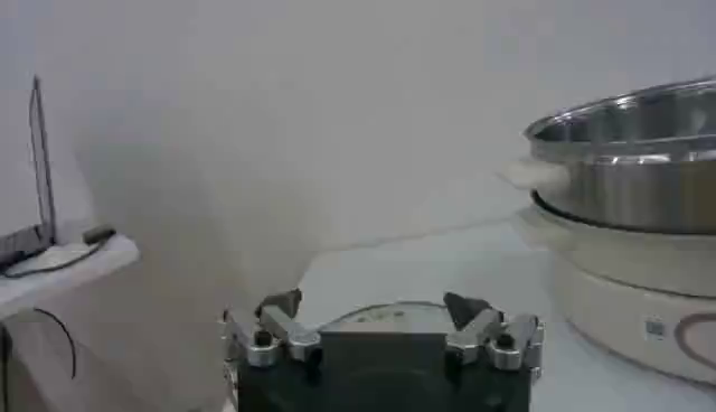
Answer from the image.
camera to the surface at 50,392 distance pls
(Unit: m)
1.026 metres
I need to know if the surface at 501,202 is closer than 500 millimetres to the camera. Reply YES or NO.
NO
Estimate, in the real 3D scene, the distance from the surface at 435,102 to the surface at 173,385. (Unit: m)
1.084 metres
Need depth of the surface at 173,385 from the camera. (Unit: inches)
43.1 inches
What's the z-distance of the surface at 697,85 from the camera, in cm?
43.7 centimetres
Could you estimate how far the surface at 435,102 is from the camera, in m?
0.688 metres
